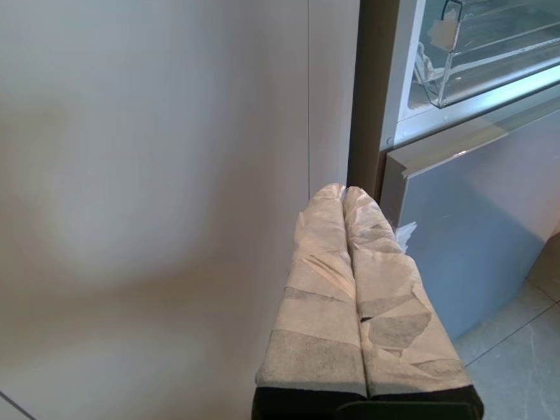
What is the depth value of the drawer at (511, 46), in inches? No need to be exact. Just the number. 26
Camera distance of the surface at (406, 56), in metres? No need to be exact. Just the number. 0.51
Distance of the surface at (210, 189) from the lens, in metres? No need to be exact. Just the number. 0.50
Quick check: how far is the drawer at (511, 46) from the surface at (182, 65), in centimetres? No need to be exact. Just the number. 55
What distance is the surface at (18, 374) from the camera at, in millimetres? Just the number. 517
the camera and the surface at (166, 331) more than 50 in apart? no
